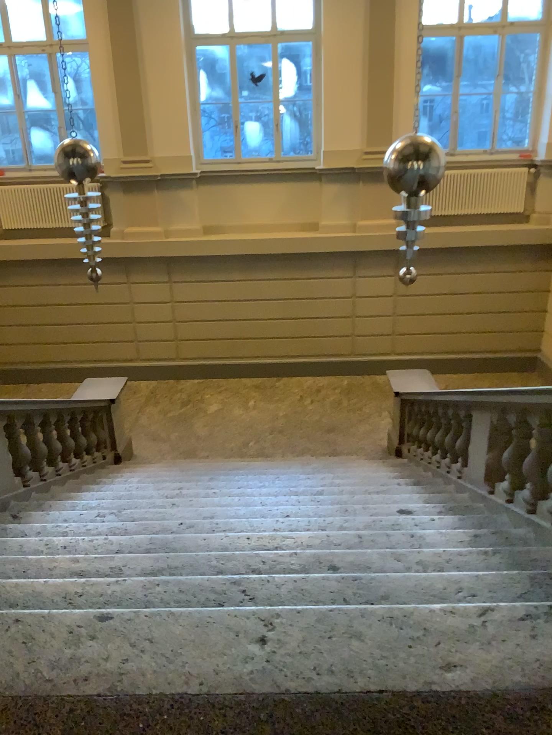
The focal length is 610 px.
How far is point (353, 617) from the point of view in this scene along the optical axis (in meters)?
2.06

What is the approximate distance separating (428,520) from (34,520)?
2.32 meters

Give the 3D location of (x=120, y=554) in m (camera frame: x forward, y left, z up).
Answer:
(2.86, 0.72, -0.92)

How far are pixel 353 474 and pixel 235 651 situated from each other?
319cm

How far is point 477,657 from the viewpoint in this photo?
185cm

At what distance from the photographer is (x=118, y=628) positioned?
2.02 m

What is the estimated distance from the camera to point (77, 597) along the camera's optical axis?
2.29 metres

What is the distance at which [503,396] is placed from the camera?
11.4ft

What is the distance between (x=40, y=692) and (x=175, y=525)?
5.60 feet

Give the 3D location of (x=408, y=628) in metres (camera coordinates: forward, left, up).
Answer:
(1.98, -0.43, -0.88)

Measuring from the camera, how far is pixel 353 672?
5.96 feet

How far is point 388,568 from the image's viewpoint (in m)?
2.54

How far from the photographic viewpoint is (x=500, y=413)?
3.75 m

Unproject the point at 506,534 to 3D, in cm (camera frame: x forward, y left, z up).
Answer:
(300, -114, -86)

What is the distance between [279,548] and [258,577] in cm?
45

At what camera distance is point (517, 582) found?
7.64 ft
